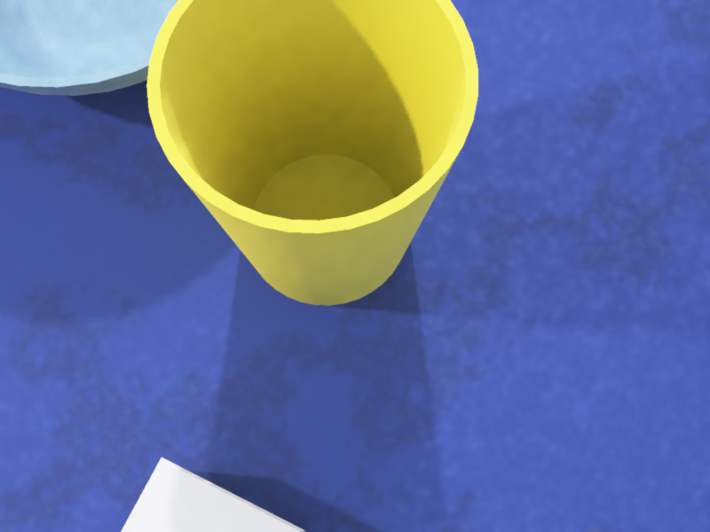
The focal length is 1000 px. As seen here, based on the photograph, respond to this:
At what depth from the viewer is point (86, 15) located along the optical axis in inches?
14.03

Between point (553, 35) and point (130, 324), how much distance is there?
0.18m

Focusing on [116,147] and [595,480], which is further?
[116,147]

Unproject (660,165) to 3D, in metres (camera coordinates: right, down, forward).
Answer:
(0.104, -0.034, 0.342)

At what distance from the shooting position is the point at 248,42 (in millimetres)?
273

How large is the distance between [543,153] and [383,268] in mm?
83

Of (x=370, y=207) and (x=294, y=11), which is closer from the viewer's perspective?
(x=294, y=11)

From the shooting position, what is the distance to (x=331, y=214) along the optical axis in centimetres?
33.3

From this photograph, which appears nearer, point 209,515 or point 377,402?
point 209,515

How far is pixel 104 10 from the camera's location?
35.7cm

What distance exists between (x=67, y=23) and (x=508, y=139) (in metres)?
0.16

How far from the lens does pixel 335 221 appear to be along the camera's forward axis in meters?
0.23

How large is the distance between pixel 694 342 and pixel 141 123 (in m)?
0.20

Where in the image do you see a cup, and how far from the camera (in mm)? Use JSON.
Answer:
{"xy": [314, 128], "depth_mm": 324}

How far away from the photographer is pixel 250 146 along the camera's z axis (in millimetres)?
312

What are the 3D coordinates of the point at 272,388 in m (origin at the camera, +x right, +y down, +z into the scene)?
(-0.026, 0.039, 0.319)

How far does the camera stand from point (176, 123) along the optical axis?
0.812 feet

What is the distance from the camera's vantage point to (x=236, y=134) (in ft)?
0.98
